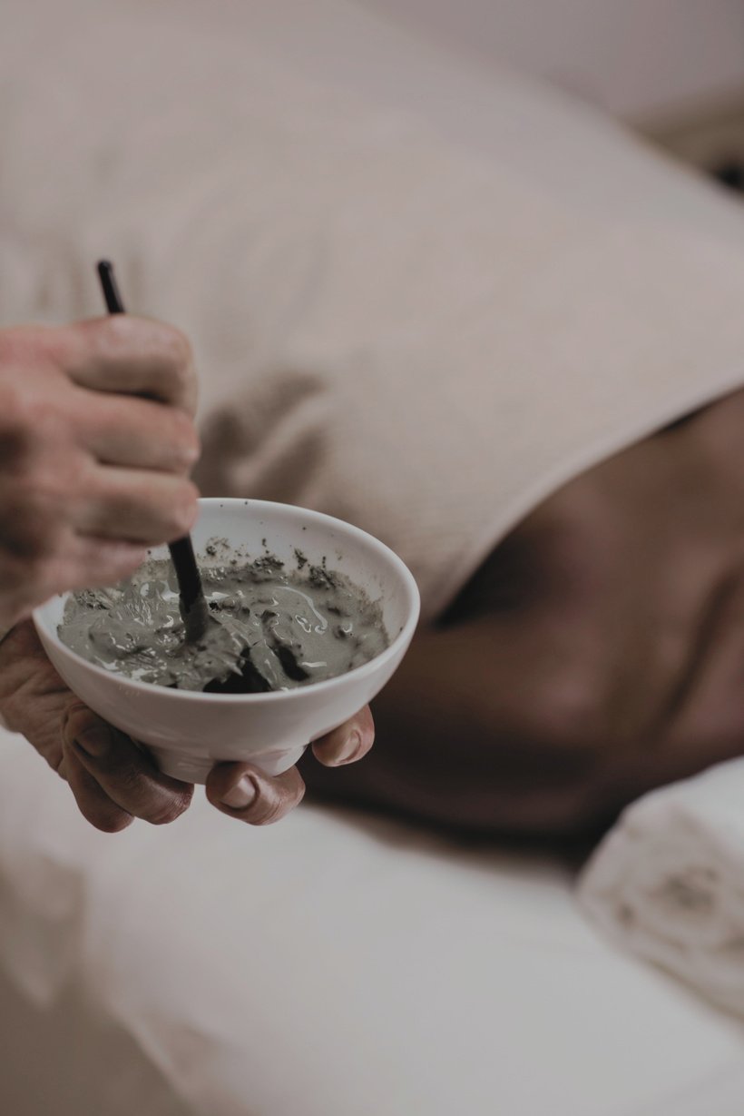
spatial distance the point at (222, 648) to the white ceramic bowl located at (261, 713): 3.2 centimeters
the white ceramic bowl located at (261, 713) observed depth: 49.3 centimeters
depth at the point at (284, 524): 56.0 centimeters
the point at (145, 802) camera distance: 56.0 centimeters
